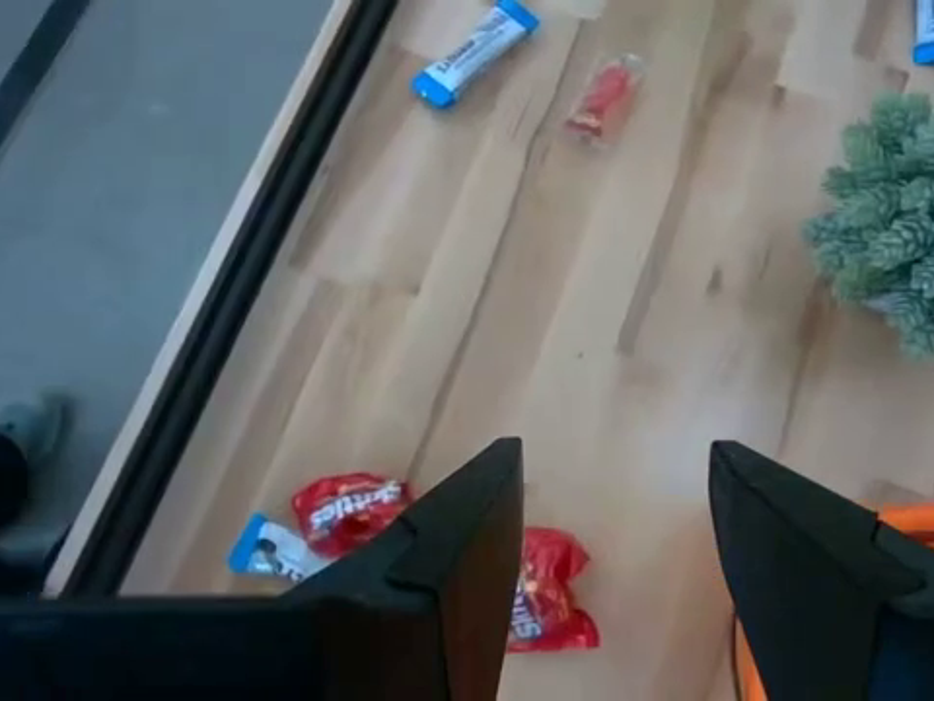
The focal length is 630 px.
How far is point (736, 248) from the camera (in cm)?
41.9
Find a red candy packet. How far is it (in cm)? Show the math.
Position in the image: (549, 624)
Endpoints: (553, 530), (553, 651)
Size in pixels = 651 − 530 = 121 px
Actual size ≈ 6.7 cm
Distance = focal length × actual size ÷ size in pixels = 630 × 6.7 ÷ 121 = 34.9 cm
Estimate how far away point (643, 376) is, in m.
0.402
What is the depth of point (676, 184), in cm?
42.6
